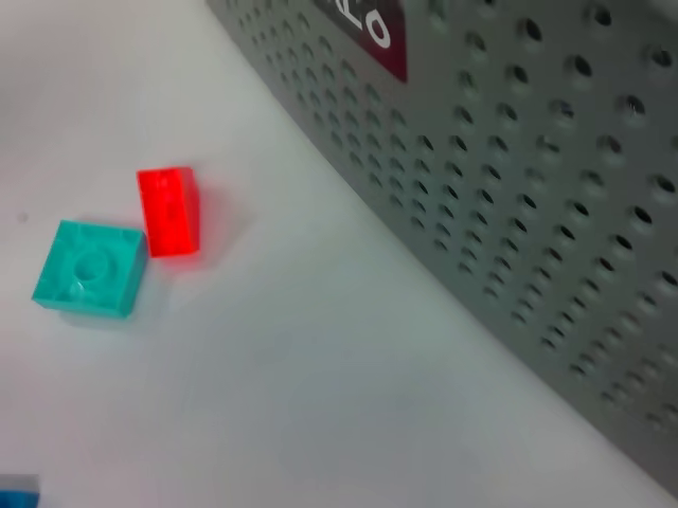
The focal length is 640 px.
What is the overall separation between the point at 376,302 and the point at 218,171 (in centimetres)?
8.4

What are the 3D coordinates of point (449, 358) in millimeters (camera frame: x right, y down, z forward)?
(35, 34, 215)

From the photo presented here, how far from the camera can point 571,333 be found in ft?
0.525

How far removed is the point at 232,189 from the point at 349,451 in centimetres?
10.9

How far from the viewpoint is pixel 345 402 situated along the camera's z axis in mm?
211

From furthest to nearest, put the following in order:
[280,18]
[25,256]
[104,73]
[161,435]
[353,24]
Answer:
[104,73], [25,256], [161,435], [280,18], [353,24]

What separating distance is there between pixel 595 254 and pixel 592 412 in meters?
0.079

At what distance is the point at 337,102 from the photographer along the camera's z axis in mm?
186

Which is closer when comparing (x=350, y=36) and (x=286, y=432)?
(x=350, y=36)

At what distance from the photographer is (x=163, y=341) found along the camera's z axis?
0.740 ft

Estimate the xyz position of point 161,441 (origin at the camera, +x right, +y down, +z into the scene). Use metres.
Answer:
(-0.060, 0.060, 0.211)

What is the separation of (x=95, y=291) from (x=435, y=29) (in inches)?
6.15

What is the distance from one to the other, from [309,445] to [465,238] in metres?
0.086

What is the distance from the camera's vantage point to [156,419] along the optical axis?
21.4cm

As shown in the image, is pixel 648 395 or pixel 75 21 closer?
pixel 648 395

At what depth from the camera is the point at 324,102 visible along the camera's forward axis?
7.64 inches

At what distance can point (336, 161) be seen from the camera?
0.224 m

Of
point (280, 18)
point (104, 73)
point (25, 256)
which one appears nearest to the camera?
point (280, 18)

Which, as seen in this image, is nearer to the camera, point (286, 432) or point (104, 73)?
point (286, 432)

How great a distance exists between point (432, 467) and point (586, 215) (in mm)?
110

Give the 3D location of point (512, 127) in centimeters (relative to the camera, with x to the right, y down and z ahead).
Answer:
(3.1, -2.4, 12.1)

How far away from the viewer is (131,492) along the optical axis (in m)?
0.204

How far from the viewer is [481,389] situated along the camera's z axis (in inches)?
8.27
